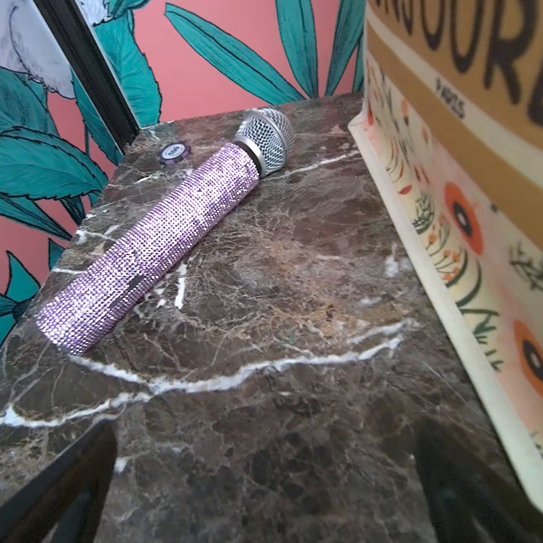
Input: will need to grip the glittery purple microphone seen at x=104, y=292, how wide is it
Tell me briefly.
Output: About 39 millimeters.
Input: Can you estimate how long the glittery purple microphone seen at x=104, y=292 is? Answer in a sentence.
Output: I'd put the glittery purple microphone seen at x=104, y=292 at 233 millimeters.
